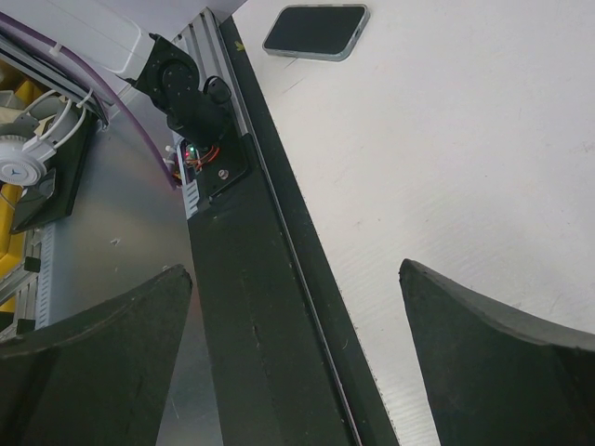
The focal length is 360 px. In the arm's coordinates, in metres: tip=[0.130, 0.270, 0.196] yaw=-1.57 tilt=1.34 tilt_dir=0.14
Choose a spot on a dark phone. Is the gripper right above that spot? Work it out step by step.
Dark phone: pixel (316, 31)
Spot straight below the gripper: (415, 327)
Error right in the image ≈ -0.072 m
Error up in the image ≈ 0.375 m
Image right, in the arm's axes = (cos(yaw), sin(yaw)) = (cos(-1.57), sin(-1.57)) = (0.001, -1.000)
Image up, in the arm's axes = (-sin(yaw), cos(yaw)) = (1.000, 0.001)
Move = error right × image right + error up × image up = -0.072 × (0.001, -1.000) + 0.375 × (1.000, 0.001) = (0.375, 0.072) m
Target = tip + move = (0.130, 0.270) + (0.375, 0.072) = (0.505, 0.342) m
Length of the move = √(0.375² + 0.072²) = 0.382 m
Lined up (within 0.02 m)? 0.382 ≥ 0.02, so no
